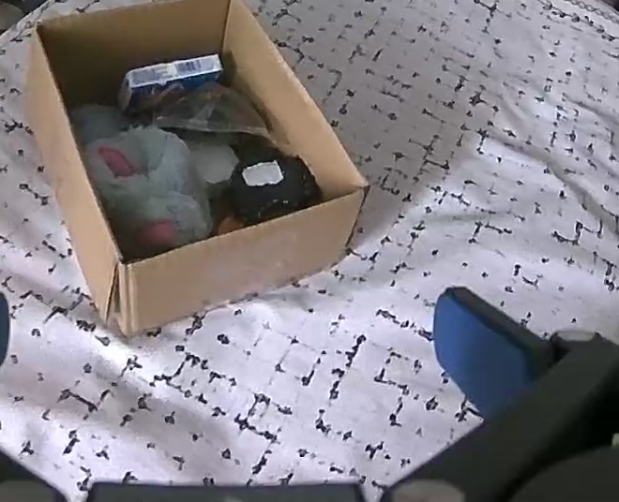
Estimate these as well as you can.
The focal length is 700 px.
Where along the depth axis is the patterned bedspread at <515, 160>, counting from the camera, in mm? about 579 mm
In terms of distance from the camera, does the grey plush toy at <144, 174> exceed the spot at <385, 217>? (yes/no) no
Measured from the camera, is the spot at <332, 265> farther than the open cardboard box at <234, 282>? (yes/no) yes
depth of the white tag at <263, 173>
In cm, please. about 45.7 cm
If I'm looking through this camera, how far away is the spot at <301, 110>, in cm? about 45.3 cm
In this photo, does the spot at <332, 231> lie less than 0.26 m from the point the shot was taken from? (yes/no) no
